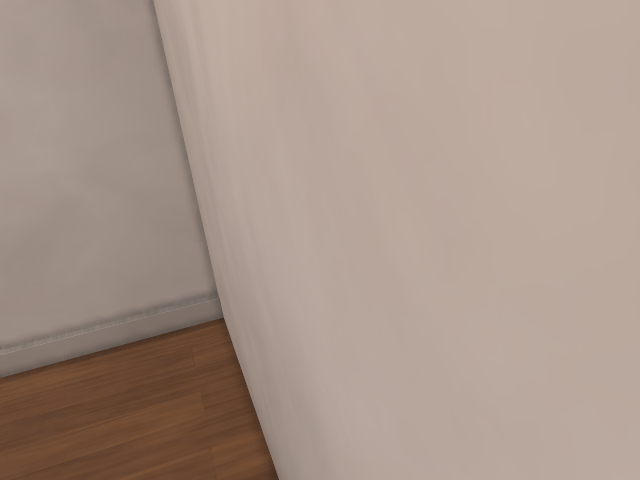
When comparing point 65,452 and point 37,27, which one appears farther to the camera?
point 37,27

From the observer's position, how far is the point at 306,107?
1.040 ft

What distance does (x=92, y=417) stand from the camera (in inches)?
60.05

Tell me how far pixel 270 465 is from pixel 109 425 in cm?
54.4

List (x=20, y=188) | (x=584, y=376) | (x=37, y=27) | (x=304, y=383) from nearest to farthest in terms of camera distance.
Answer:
(x=584, y=376), (x=304, y=383), (x=37, y=27), (x=20, y=188)

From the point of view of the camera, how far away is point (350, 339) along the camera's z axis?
1.126 ft

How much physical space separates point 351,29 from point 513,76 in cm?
11.1

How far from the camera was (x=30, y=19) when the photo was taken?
152.1 cm

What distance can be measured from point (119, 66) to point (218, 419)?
1.164 meters

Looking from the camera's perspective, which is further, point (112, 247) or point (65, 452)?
point (112, 247)

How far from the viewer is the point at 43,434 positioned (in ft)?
4.855

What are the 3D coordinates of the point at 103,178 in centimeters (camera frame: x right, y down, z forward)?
(-75.0, -21.3, 173.0)

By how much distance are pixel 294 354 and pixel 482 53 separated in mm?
479

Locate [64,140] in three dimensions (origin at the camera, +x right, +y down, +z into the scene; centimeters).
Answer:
(-84.6, -32.9, 165.4)

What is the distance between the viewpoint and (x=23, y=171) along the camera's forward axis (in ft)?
5.391

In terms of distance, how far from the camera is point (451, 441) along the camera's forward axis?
0.740ft

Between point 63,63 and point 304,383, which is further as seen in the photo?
point 63,63

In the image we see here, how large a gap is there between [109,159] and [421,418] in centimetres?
169.6

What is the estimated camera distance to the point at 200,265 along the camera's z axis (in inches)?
76.51

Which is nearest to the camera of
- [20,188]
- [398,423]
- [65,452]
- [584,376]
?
[584,376]

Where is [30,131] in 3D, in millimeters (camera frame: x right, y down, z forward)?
(-935, -350, 1614)

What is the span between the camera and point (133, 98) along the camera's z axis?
1.682 m

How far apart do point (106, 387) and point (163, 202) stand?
2.172ft
